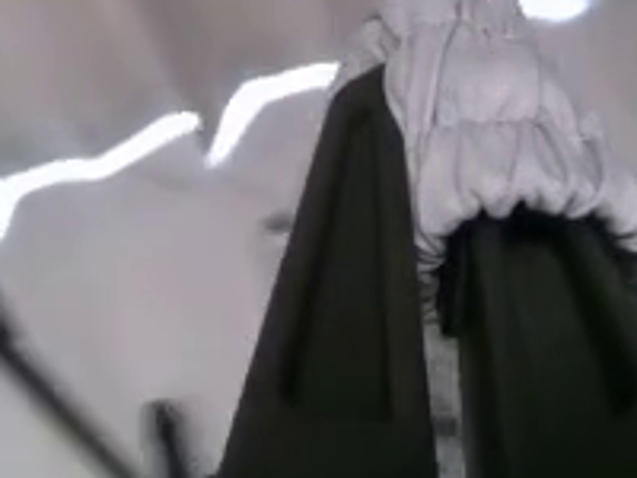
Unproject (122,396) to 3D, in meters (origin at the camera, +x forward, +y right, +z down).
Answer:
(1.356, -0.251, 0.199)

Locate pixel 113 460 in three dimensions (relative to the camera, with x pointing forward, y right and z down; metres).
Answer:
(1.032, -0.199, 0.212)

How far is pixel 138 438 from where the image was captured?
1.32 metres

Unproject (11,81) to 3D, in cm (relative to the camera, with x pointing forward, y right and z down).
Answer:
(141.9, -42.7, -22.0)

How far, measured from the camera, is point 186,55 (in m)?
1.43

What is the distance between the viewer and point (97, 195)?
1.56 metres

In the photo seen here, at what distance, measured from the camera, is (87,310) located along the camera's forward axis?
145.5 centimetres

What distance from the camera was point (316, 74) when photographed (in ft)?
5.12

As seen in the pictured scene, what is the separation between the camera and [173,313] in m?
1.42

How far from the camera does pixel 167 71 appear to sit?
4.727 ft

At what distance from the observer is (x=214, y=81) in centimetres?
148.9

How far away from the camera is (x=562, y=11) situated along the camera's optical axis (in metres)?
1.55

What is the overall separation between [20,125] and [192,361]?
0.44m
